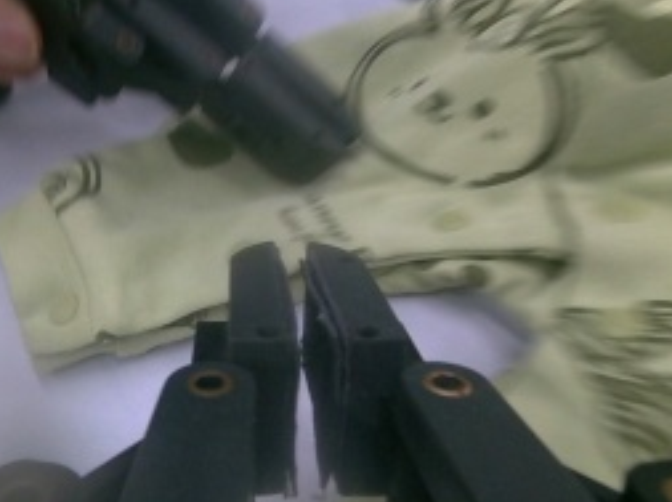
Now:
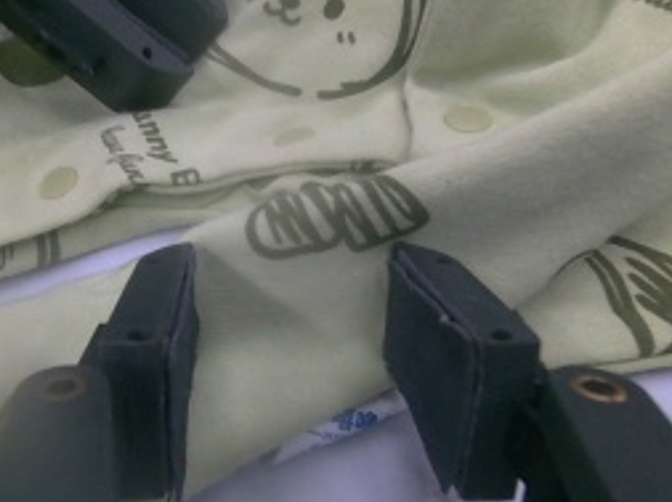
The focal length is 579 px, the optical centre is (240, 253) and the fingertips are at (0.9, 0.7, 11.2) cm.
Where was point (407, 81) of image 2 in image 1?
[558, 174]
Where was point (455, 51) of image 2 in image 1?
[604, 150]
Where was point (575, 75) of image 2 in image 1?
out of view
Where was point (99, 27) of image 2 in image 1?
[280, 111]
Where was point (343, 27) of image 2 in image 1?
[493, 126]
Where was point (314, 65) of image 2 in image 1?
[466, 157]
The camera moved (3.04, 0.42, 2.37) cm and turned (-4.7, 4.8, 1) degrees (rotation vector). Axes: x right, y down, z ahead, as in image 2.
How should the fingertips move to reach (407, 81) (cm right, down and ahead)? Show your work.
Same point in image 1: (558, 174)
Lens distortion: small
Corrected for the turn = (558, 174) rotated by (4.7, -4.8, -1) degrees = (500, 124)
Parallax in x = 500 - 407 = 93 px
Pixels from centre = 500 - 240 = 260 px
Depth = (focal length * move right - pixels from centre * move ahead) / parallax = (579 * 3.04 - 260 * 2.37) / 93 = (1760.16 - 616.2) / 93 = 1143.96 / 93 = 12.3 cm
Right of the camera = (x - centre x) * depth / focal length = (407 - 240) * 12.3 / 579 = 3.5 cm
Down from the camera = (y - centre y) * depth / focal length = (81 - 253) * 12.3 / 579 = -3.7 cm
Offset = (right, down, depth) - fingertips = (3.5, -3.7, 12.3) - (0.9, 0.7, 11.2) = (2.6, -4.4, 1.1) cm
Would closing now pinch that exact spot? no
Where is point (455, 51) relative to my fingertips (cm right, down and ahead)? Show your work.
Same point in image 1: (604, 150)
Lens distortion: small
Corrected for the turn = (604, 150) rotated by (4.7, -4.8, -1) degrees = (543, 100)
Parallax in x = 543 - 455 = 88 px
Pixels from centre = 543 - 240 = 303 px
Depth = (focal length * move right - pixels from centre * move ahead) / parallax = (579 * 3.04 - 303 * 2.37) / 88 = (1760.16 - 718.11) / 88 = 1042.05 / 88 = 11.8 cm
Right of the camera = (x - centre x) * depth / focal length = (455 - 240) * 11.8 / 579 = 4.4 cm
Down from the camera = (y - centre y) * depth / focal length = (51 - 253) * 11.8 / 579 = -4.1 cm
Offset = (right, down, depth) - fingertips = (4.4, -4.1, 11.8) - (0.9, 0.7, 11.2) = (3.5, -4.8, 0.6) cm
Would closing now pinch that exact spot? no
